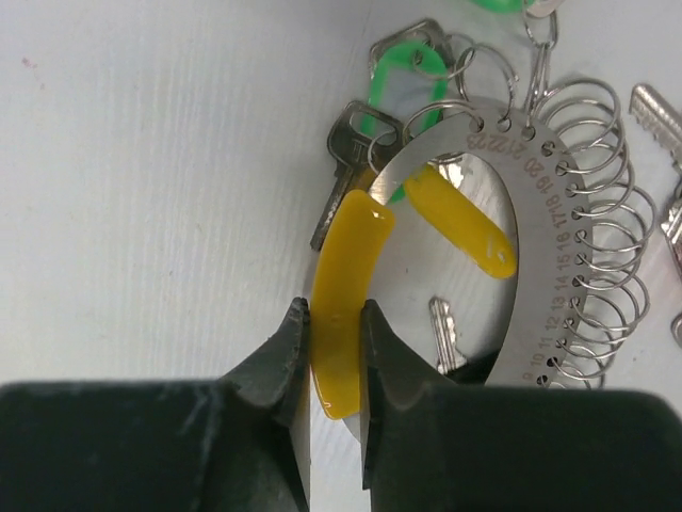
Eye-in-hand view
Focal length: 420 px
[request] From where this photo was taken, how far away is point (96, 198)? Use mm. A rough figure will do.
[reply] 150 millimetres.
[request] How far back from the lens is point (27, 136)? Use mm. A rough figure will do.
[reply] 144 millimetres.
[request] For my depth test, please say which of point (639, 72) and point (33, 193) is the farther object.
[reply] Point (33, 193).
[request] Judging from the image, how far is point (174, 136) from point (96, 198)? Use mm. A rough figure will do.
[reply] 40 millimetres.
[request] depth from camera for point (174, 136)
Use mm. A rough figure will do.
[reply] 139 millimetres.
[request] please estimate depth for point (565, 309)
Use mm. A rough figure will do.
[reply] 144 millimetres.
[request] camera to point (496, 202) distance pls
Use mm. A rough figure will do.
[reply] 137 millimetres.
